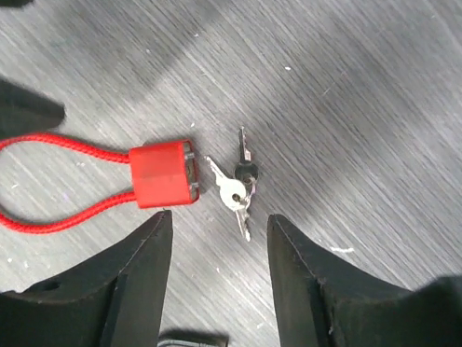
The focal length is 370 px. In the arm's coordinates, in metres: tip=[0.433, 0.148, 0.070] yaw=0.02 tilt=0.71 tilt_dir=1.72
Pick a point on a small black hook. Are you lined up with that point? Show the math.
Small black hook: at (211, 344)
Where the gripper would land, going straight down: (230, 193)
Offset right in the image ~ -0.012 m
Offset up in the image ~ -0.094 m
Image right, in the arm's axes = (cos(yaw), sin(yaw)) = (cos(0.02), sin(0.02)) = (1.000, 0.020)
Image up, in the arm's axes = (-sin(yaw), cos(yaw)) = (-0.020, 1.000)
Move = offset right * image right + offset up * image up = -0.012 * (1.000, 0.020) + (-0.094) * (-0.020, 1.000) = (-0.010, -0.094) m
New position = tip + move = (0.433, 0.148) + (-0.010, -0.094) = (0.423, 0.054) m
Distance to move = sqrt((-0.010)**2 + (-0.094)**2) = 0.095 m
Lined up (within 0.02 m)? 0.095 >= 0.02, so no
